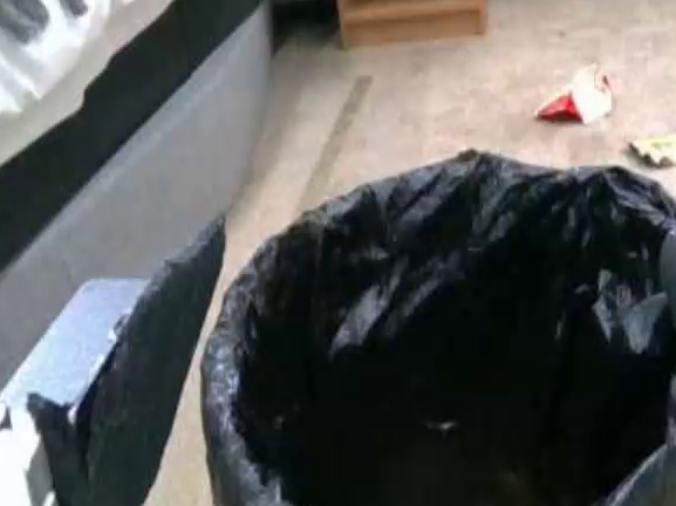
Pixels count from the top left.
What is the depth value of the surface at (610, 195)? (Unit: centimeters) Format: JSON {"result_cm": 33.2}
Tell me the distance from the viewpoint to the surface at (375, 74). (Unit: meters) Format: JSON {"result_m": 1.436}
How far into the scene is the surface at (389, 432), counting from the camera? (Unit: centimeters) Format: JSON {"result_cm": 44.4}
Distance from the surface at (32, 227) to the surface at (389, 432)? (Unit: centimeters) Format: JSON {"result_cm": 43.9}
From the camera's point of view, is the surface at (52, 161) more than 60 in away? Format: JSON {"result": false}
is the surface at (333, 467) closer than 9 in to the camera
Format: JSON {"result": false}
